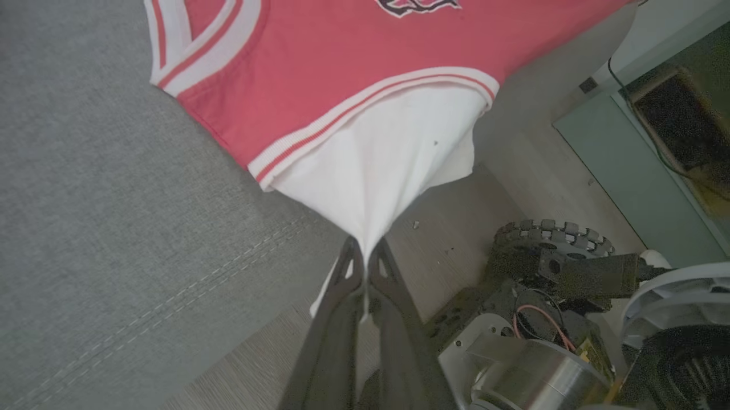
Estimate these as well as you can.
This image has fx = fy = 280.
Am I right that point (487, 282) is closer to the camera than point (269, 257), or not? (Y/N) N
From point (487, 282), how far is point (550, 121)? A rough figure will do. Approx. 0.62 m
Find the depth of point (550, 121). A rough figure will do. Approx. 0.83 m
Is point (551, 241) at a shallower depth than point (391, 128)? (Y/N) N
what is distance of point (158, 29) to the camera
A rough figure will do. Approx. 0.15 m
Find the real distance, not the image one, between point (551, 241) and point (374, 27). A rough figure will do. Approx. 0.47 m
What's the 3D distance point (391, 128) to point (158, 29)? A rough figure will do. Approx. 0.15 m
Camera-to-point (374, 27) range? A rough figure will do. Approx. 0.18 m
